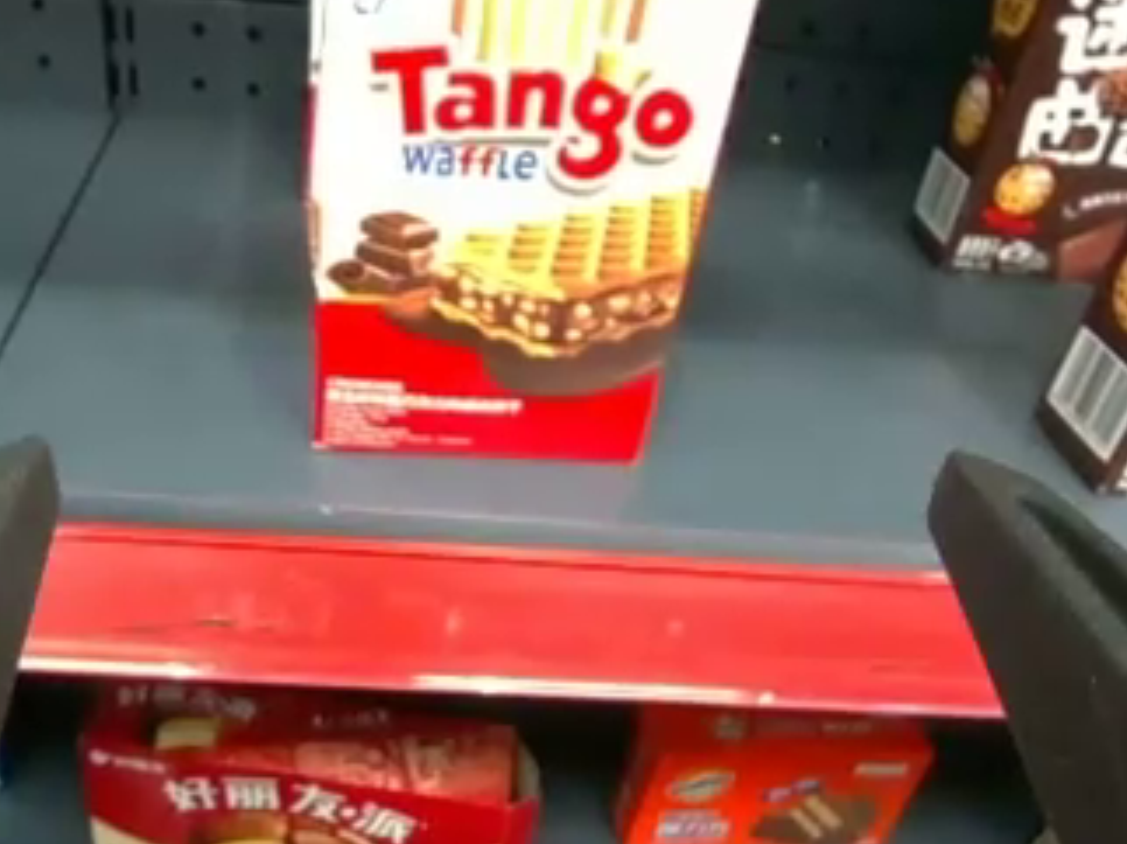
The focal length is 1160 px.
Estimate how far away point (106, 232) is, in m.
0.42
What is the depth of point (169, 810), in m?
0.61
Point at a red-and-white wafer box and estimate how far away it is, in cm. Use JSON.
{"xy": [512, 183], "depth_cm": 27.9}
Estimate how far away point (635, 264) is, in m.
0.29
